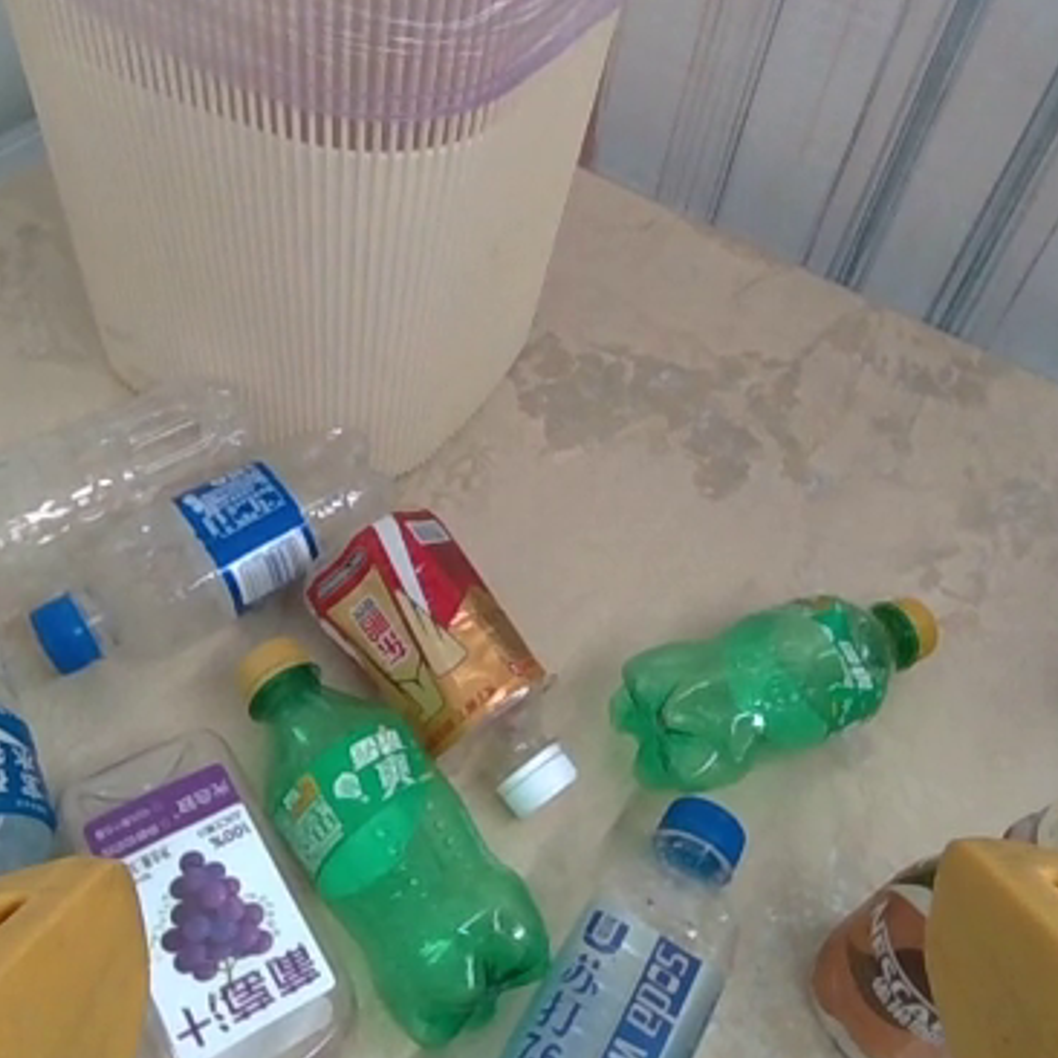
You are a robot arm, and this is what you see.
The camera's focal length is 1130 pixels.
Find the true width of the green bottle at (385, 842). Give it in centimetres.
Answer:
5.9 centimetres
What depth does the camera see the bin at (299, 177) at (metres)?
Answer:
0.406 metres
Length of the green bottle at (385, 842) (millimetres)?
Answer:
156 millimetres
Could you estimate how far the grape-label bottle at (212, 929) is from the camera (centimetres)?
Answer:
37.3 centimetres
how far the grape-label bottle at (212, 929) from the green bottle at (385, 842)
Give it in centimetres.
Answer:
6.3 centimetres
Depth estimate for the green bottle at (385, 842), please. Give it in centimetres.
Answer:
38.6 centimetres
